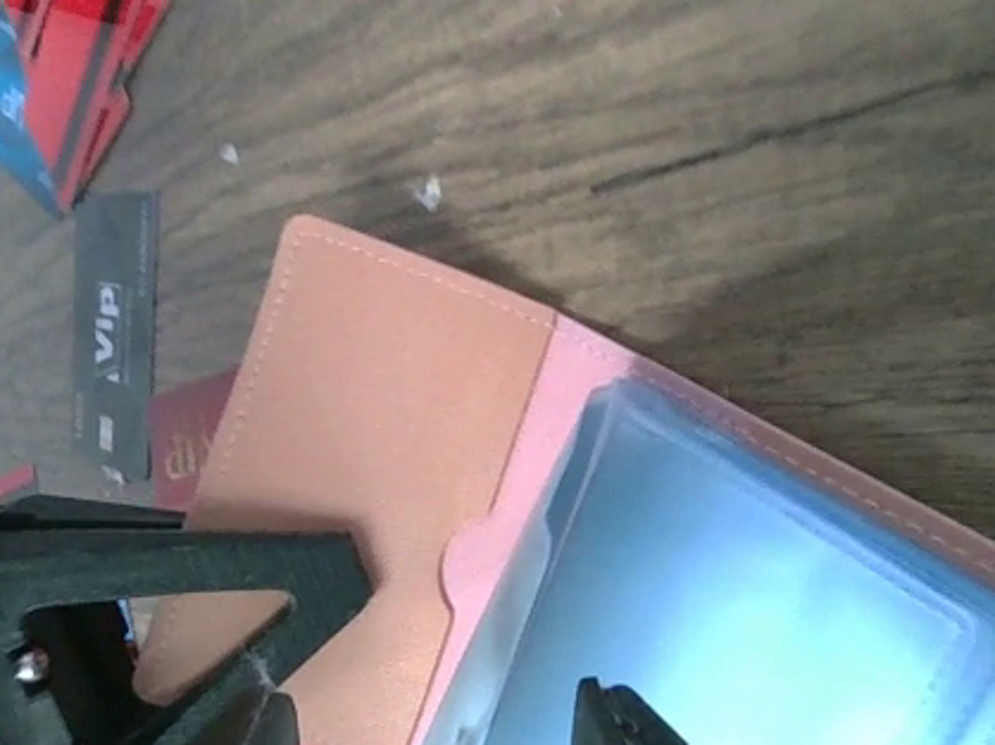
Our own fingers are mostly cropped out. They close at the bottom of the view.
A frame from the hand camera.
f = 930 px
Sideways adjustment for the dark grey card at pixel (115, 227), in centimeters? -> left: 9.8 cm
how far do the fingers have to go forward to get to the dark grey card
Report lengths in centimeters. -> 20.9 cm
